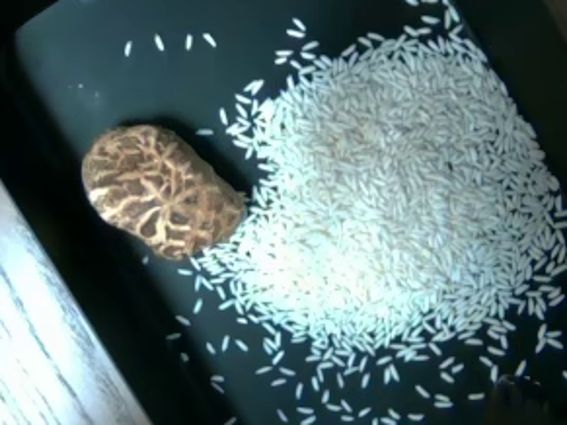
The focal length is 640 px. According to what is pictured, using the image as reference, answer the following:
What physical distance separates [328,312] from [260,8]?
12.5 centimetres

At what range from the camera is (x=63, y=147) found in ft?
0.822

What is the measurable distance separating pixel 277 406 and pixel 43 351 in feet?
0.338

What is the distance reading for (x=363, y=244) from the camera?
262 millimetres

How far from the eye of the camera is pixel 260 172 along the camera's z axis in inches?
10.06

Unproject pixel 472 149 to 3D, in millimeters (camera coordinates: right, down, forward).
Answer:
(72, -25, 259)

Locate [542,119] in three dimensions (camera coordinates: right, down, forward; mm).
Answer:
(96, -35, 256)

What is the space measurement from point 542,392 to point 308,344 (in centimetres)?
9.6

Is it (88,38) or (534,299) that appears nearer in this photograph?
(88,38)

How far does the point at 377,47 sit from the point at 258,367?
13.7cm

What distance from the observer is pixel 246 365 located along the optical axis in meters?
0.267

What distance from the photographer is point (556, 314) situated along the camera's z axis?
272mm

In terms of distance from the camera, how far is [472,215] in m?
0.263

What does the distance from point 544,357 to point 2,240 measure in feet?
0.749

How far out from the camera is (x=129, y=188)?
9.10 inches

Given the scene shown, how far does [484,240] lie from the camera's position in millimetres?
265

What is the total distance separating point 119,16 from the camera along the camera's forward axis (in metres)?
0.244

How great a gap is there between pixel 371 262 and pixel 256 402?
7.6 cm

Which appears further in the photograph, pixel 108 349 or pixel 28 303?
pixel 28 303

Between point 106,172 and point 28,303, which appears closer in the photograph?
point 106,172

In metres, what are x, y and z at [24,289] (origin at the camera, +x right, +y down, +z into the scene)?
(-0.112, 0.034, 0.261)
